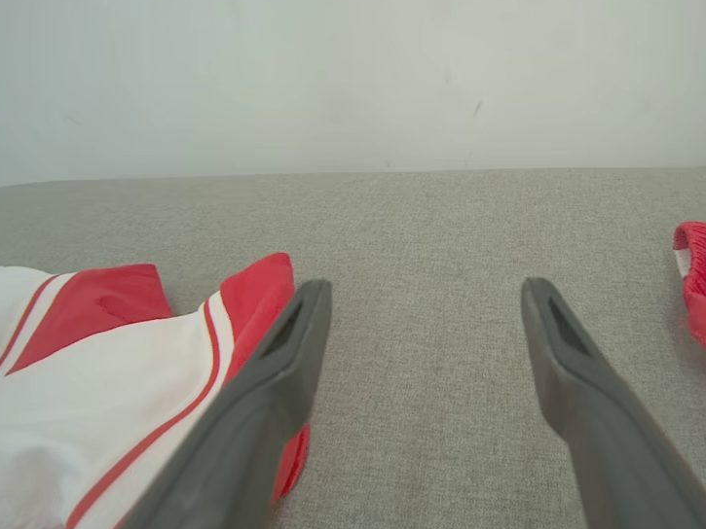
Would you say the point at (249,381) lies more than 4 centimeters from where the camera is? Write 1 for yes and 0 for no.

1

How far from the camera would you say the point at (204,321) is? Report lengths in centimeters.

around 26.5 centimeters

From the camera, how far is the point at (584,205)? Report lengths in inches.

around 12.7 inches

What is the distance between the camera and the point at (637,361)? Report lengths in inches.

around 8.4 inches

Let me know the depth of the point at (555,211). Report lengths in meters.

around 0.323 meters

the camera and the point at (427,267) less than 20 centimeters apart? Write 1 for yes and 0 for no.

0

